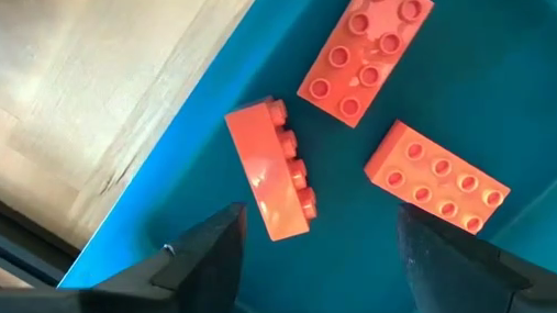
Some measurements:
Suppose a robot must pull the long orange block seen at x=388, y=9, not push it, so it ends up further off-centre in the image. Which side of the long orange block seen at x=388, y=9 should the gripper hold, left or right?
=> right
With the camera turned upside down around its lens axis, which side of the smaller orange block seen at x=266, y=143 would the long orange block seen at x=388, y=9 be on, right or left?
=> left
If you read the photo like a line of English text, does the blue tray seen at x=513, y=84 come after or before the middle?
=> after
